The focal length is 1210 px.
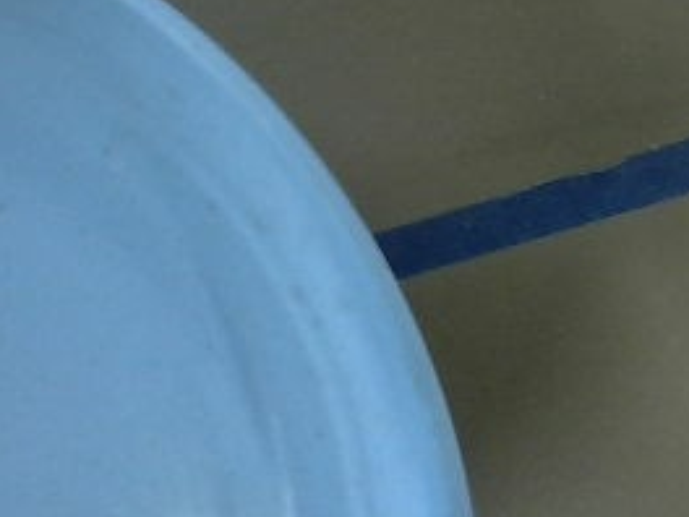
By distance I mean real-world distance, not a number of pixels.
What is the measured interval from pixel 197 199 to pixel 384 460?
4.9 centimetres

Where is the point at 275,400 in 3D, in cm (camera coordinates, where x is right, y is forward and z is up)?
(-1.1, 18.9, -2.2)

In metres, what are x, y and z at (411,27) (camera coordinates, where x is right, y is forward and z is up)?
(0.013, 0.225, 0.044)

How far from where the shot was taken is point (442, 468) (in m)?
0.168

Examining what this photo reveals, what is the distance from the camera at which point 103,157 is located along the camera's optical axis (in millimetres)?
190

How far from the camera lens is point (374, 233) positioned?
0.763 ft

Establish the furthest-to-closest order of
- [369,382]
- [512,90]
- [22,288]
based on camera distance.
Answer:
[512,90] → [22,288] → [369,382]

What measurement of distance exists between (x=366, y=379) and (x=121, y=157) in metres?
0.052

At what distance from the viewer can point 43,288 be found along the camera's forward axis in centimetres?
19.9

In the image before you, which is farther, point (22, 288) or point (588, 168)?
point (588, 168)

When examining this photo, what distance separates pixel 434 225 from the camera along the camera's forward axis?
23.0cm

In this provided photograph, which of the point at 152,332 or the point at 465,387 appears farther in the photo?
the point at 465,387

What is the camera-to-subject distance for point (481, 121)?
0.226 m

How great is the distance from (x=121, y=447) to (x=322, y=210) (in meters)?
0.055

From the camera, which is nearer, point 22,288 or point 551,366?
point 22,288

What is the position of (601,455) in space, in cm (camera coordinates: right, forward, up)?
(4.9, 23.3, -3.8)

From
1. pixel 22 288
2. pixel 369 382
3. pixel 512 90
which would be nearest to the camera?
pixel 369 382

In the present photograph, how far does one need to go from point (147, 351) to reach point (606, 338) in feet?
0.287

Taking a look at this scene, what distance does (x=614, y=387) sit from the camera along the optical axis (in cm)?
23.0

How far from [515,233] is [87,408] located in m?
0.084

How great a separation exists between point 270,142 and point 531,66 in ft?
0.220

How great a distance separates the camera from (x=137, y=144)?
18.8cm

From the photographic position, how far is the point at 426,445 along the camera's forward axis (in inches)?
6.71
